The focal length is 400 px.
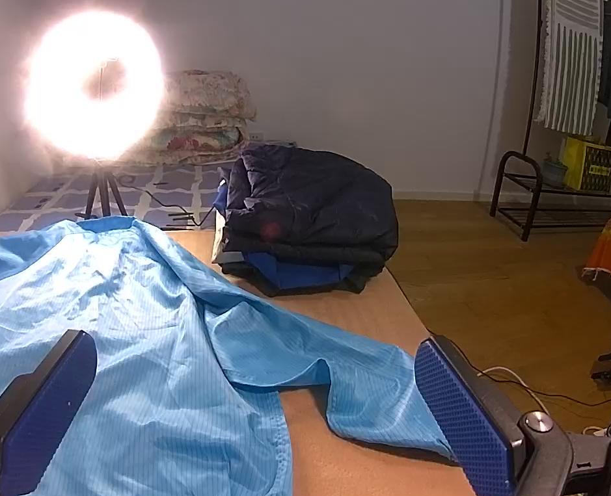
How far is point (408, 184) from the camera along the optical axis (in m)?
2.268

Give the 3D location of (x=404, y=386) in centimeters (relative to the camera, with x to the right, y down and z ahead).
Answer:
(12.0, 16.4, 45.8)

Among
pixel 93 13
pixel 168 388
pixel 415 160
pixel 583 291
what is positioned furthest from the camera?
pixel 415 160

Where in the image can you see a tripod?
(104,193)

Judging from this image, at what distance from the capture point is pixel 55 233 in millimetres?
685

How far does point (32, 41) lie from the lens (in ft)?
3.273

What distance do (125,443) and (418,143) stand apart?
2.120 metres

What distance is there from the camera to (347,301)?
0.663m

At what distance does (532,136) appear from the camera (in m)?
2.054

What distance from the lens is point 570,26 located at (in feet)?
5.292

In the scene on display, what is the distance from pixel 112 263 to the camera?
2.132 feet

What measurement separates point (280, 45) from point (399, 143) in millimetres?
832

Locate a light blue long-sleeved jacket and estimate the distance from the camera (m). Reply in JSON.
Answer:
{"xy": [120, 352], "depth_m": 0.480}

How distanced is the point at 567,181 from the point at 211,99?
203.1cm

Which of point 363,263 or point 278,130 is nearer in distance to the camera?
point 363,263

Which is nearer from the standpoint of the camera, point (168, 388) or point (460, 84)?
point (168, 388)

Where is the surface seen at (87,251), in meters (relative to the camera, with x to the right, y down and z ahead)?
(-0.395, 0.012, 0.672)

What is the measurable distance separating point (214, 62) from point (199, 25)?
7.26 inches

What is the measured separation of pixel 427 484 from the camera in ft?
1.194
